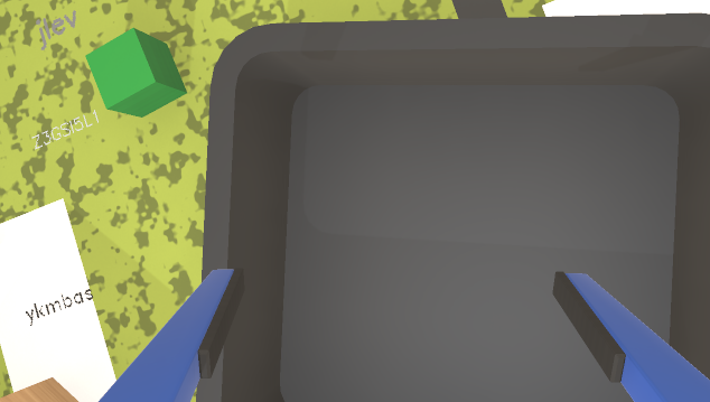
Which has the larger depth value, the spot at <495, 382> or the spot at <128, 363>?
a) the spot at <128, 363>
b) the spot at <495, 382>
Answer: a
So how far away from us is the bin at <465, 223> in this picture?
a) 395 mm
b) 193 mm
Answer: b
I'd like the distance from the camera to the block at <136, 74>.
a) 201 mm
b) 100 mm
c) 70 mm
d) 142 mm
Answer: a
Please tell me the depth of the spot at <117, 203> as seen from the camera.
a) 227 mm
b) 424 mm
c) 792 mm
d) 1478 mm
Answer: a
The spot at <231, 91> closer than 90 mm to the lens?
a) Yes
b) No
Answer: b
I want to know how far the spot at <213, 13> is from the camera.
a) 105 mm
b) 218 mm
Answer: b
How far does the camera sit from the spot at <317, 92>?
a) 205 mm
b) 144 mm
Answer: a
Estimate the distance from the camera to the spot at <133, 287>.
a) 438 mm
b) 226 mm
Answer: b
